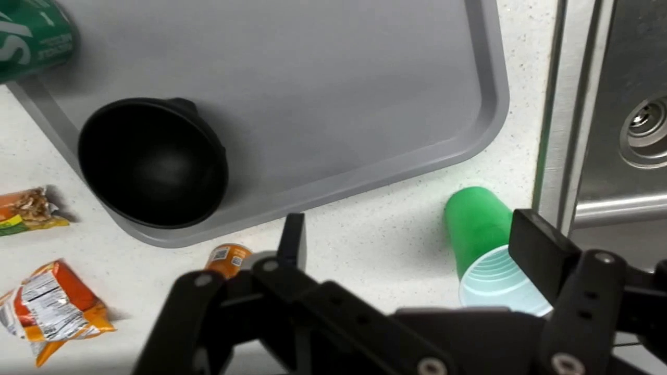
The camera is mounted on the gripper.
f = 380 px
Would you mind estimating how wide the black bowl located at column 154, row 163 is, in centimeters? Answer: 12.2 cm
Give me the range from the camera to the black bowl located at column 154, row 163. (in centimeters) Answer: 36.7 cm
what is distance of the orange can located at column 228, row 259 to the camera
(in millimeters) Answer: 416 mm
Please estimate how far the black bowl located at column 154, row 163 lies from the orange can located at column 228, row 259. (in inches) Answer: 5.0 in
